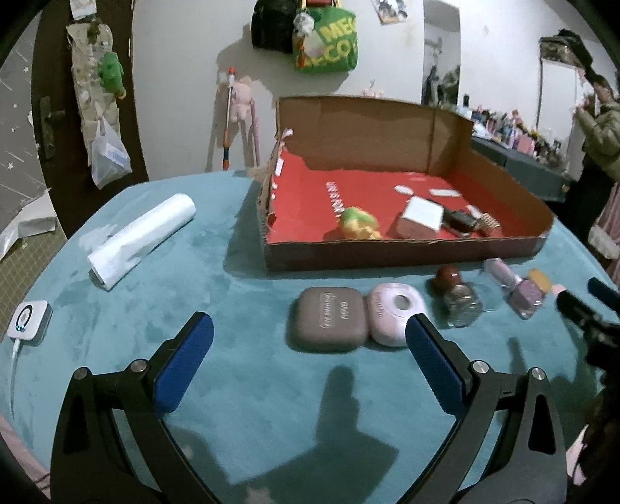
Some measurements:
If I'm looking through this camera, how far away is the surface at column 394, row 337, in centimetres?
14.0 cm.
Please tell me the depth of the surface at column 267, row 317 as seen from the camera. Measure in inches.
6.8 in.
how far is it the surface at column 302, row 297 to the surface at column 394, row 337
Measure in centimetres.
7.1 cm.
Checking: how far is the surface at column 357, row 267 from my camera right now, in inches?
8.3 in.
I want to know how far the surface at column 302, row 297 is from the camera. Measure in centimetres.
16.9 cm.
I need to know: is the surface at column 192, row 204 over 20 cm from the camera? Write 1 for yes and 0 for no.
1
